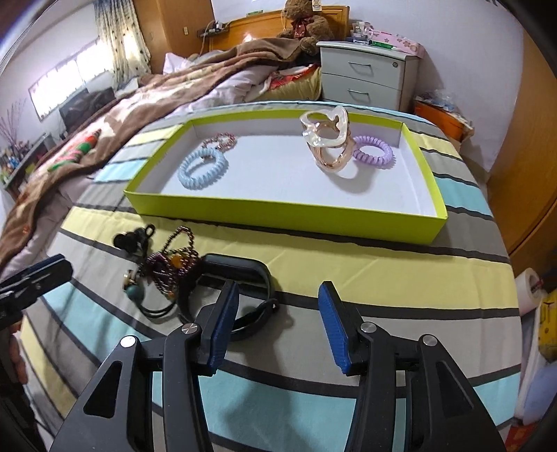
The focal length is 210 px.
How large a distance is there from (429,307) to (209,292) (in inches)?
5.99

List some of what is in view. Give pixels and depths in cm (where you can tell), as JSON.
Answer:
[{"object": "grey nightstand", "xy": [369, 75], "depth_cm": 65.1}, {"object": "pink beaded clip", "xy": [220, 141], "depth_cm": 24.5}, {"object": "lime-green tray", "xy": [279, 214], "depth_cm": 14.5}, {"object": "purple coil tie", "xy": [373, 151]}, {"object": "beaded bracelet", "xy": [172, 261]}, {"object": "blue coil hair tie", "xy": [203, 168]}]

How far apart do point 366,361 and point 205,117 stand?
302mm

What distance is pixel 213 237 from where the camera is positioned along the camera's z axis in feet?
0.543

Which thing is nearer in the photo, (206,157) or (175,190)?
(175,190)

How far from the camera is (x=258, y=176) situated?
200 mm

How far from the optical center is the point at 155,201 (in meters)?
0.164

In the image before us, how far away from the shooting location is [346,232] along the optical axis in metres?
0.146

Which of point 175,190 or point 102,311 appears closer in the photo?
point 102,311

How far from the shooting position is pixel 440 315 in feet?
0.348

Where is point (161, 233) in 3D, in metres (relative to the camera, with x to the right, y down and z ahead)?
(-0.105, 0.000, 0.175)

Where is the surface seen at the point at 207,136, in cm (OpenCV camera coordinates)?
(-9.6, -13.5, 26.5)

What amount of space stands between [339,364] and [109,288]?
19.3 centimetres

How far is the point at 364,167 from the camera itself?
195mm

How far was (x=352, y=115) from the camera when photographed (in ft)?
0.684

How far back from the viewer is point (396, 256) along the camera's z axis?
137 millimetres

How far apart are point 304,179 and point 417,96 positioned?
1.188 metres

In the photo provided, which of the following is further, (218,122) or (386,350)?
(218,122)
